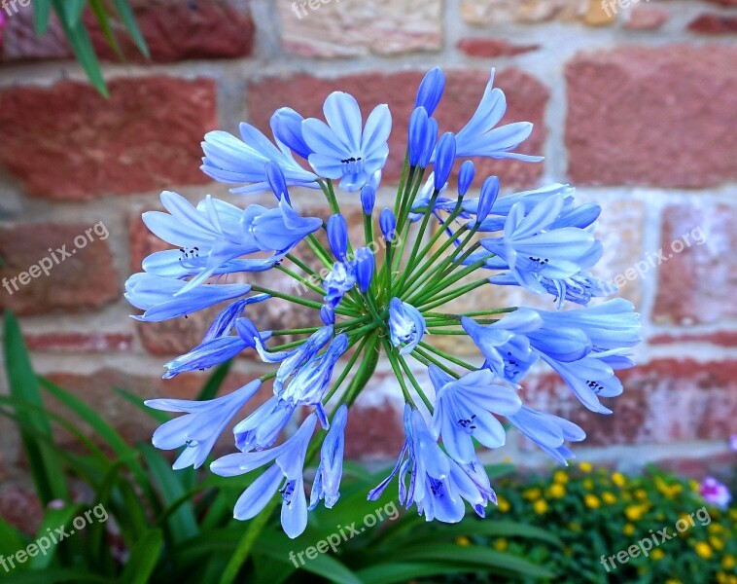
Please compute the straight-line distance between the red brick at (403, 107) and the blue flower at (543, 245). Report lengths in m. Just about 0.247 m.
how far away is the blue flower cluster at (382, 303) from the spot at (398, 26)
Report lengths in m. Straight line: 0.255 m.
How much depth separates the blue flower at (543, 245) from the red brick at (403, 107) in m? It's 0.225 m farther away.
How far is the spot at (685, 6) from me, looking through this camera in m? It's about 0.508 m away.
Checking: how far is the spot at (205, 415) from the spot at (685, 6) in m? Roughly 0.395 m.
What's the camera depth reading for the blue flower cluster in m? Close to 0.299 m.
